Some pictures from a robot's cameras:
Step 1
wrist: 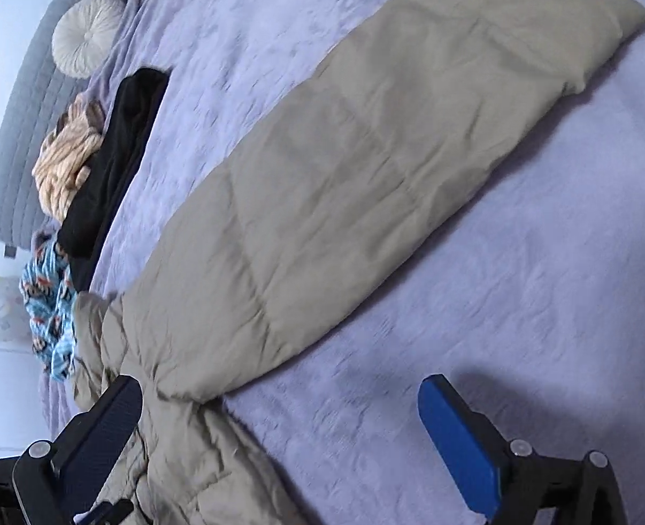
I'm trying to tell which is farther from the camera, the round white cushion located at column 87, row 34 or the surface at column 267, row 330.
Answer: The round white cushion located at column 87, row 34.
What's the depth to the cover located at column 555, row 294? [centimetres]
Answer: Approximately 10.2 cm.
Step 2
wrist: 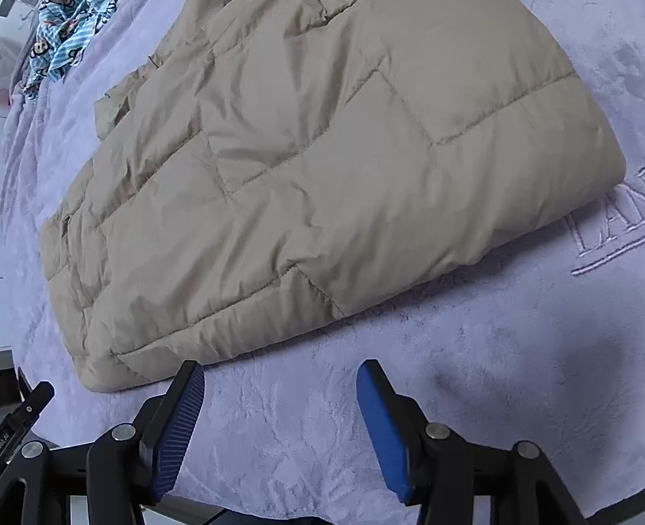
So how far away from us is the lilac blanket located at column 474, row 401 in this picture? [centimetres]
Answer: Approximately 15.0 cm.
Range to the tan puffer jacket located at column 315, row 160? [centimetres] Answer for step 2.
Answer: Approximately 16.3 cm.
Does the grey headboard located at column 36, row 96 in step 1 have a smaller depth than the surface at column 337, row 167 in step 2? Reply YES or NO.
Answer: NO.
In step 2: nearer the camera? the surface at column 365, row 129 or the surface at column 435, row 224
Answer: The surface at column 435, row 224.
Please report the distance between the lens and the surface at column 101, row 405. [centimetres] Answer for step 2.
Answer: Approximately 33.6 cm.
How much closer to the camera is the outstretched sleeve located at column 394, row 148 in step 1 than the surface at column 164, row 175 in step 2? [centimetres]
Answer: 6.2 cm.
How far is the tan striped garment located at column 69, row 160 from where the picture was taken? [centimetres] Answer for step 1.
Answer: Approximately 73.0 cm.
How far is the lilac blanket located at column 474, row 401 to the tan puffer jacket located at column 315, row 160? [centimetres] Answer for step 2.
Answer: Approximately 15.1 cm.
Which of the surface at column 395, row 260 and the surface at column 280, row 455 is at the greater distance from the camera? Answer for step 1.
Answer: The surface at column 280, row 455.
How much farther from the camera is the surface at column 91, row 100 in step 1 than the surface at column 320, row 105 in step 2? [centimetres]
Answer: 68.1 cm.
